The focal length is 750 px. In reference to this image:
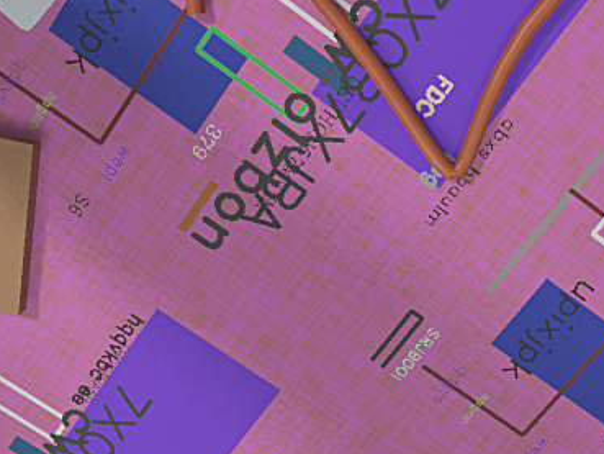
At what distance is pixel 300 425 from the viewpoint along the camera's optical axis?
30.9cm

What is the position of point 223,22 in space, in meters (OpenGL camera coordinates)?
(-0.027, 0.072, -0.267)

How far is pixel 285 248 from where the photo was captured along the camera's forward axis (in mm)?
288

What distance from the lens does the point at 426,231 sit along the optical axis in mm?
279

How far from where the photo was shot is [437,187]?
10.78 inches

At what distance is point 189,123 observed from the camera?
0.279m

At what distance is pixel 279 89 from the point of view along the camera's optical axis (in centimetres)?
27.1

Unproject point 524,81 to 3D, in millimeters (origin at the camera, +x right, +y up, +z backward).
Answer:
(79, 52, -259)

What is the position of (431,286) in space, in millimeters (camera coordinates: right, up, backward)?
(50, -23, -285)

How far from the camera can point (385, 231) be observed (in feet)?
0.923

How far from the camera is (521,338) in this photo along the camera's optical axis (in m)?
0.287

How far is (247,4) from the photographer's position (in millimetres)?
264
